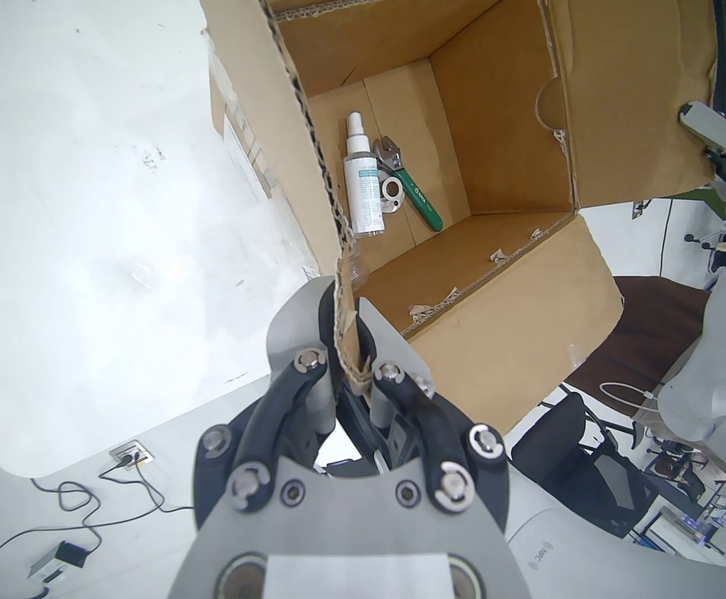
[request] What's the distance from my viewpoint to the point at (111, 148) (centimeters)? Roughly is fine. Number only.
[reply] 27
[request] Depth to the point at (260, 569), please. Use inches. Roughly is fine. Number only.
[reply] 2
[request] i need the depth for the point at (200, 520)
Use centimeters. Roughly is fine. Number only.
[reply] 6
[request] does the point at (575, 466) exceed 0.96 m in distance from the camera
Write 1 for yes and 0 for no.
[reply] 1
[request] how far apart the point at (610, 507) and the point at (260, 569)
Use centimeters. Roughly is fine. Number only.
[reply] 201
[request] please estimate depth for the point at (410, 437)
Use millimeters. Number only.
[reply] 76
